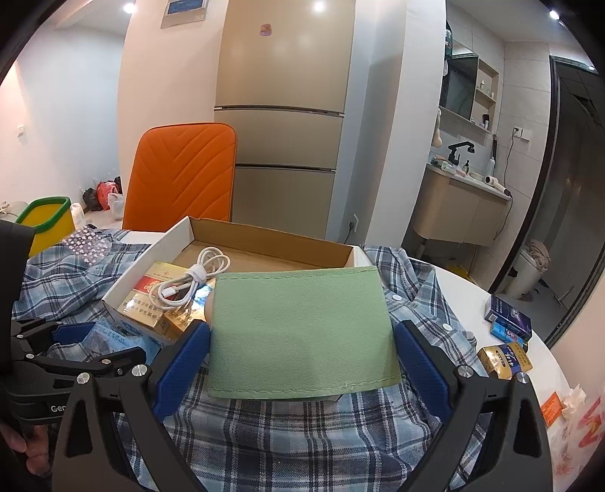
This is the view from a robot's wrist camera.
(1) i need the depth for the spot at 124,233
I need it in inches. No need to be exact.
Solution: Close to 13 inches.
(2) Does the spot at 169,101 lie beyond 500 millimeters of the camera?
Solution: yes
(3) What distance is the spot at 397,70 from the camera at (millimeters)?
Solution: I'd say 758 millimeters.
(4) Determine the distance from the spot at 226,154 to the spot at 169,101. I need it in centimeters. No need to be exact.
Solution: It comes to 114 centimeters.
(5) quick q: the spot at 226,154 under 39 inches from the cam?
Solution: yes
